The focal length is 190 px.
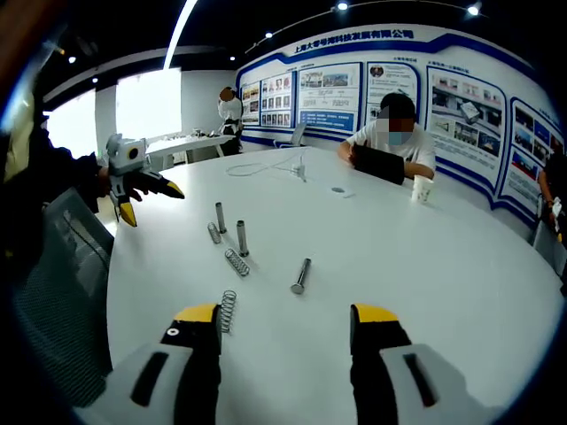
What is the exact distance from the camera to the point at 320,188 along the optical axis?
1.800 ft

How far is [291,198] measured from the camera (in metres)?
0.473

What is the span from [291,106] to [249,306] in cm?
328.9

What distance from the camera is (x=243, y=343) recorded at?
0.159 metres

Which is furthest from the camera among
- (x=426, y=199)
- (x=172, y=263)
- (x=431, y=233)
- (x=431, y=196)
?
(x=431, y=196)

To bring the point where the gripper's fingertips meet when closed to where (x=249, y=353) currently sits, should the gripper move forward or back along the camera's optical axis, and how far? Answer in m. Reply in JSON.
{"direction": "forward", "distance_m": 0.023}

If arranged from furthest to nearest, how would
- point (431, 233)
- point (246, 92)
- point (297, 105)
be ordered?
1. point (246, 92)
2. point (297, 105)
3. point (431, 233)

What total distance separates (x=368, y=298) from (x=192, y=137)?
3.175 metres

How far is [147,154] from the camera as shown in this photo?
165.5 centimetres

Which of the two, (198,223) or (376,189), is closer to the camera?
(198,223)

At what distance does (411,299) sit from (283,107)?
11.429ft

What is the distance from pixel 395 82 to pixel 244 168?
79.78 inches

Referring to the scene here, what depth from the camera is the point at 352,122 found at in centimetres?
207.9

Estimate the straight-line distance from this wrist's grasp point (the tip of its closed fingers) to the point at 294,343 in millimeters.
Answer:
77

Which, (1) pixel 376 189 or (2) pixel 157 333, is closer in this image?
(2) pixel 157 333

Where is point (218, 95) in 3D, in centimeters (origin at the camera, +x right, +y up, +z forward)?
(-174.3, 314.8, 376.7)

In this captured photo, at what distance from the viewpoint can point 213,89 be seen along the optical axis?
143.23 inches

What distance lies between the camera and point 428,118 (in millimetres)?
1303

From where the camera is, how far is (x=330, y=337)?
16.7 cm

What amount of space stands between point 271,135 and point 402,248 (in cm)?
364.8

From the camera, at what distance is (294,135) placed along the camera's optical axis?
9.027ft

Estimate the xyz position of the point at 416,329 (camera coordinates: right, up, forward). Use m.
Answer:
(0.160, -0.137, 0.157)

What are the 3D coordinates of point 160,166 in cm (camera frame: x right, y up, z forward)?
(-182.2, 74.8, 218.0)

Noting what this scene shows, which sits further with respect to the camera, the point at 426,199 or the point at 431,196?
the point at 431,196

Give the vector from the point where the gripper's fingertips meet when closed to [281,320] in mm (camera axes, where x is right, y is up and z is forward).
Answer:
(-10, -53, 61)

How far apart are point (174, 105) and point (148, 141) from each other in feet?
3.427

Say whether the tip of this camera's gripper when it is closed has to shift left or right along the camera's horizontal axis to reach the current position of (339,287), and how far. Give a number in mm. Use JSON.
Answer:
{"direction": "right", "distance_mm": 67}
